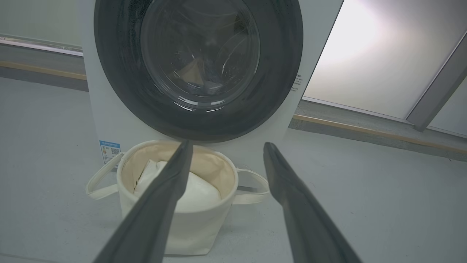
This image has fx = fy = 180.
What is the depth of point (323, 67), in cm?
147.7
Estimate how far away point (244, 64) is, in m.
0.50
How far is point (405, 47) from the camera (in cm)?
135.0
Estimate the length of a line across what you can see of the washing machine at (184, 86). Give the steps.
Physical size ≈ 59.9 cm
Endpoints: (88, 86), (306, 86)
Apparent size = 306 − 88 = 218 px
